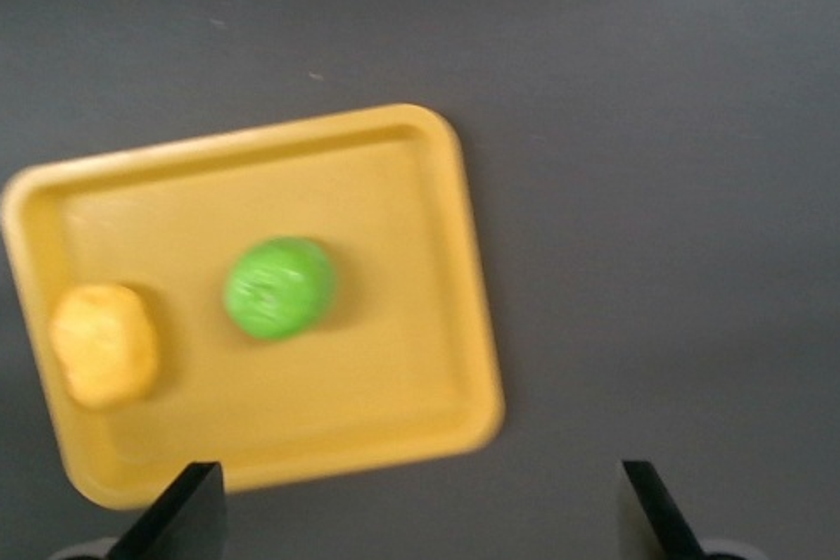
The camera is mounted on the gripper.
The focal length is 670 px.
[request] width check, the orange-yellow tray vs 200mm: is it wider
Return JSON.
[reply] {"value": true}
